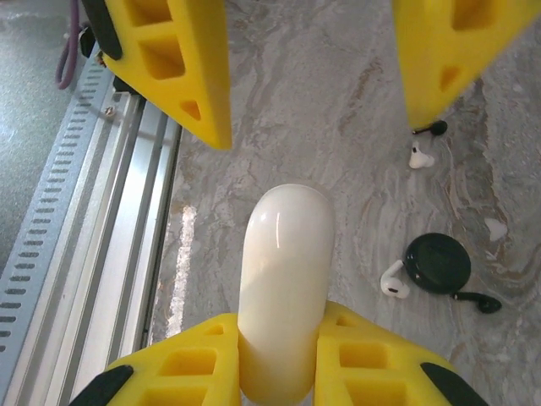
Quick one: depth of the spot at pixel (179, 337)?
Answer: ~0.076 meters
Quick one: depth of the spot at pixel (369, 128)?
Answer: ~0.339 meters
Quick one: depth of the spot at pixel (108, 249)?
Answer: ~0.293 meters
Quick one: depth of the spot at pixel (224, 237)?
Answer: ~0.293 meters
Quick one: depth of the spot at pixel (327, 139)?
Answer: ~0.334 meters
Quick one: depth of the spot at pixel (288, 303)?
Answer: ~0.074 meters
